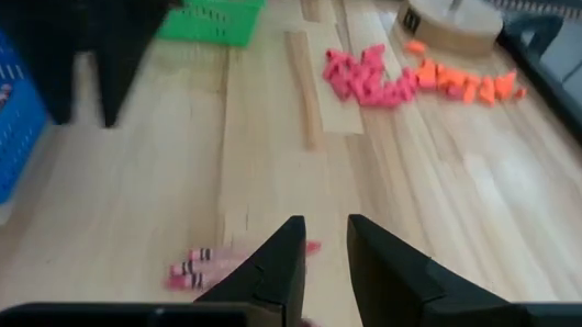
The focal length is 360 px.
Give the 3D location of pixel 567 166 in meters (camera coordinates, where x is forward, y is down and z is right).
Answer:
(0.364, 0.003, 0.289)

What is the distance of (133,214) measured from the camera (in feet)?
0.838

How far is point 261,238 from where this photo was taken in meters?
0.259

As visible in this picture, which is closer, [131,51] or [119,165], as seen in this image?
[131,51]

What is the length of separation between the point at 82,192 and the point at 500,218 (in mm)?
338

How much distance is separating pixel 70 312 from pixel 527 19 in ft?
2.067

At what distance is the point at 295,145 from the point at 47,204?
19.5 centimetres

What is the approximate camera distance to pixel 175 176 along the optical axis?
282 millimetres

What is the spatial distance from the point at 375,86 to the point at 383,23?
16.7cm

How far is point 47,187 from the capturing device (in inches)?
10.17

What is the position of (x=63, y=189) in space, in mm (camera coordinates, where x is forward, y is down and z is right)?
(259, 19, -165)

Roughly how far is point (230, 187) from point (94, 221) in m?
0.097

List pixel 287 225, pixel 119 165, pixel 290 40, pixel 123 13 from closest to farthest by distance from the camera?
pixel 287 225, pixel 123 13, pixel 119 165, pixel 290 40

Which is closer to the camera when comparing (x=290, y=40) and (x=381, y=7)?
(x=290, y=40)

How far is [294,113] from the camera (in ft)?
1.149

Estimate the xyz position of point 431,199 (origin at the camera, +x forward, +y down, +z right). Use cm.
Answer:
(30.7, 3.1, 12.2)

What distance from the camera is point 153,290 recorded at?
0.224 metres

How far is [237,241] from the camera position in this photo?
0.833 feet

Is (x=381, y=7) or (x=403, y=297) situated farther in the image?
(x=381, y=7)

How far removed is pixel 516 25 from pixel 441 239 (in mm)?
394

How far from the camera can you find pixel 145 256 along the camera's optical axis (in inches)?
9.34

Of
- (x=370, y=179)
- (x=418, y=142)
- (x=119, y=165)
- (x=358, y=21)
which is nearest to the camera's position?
(x=119, y=165)

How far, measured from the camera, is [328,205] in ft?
0.939
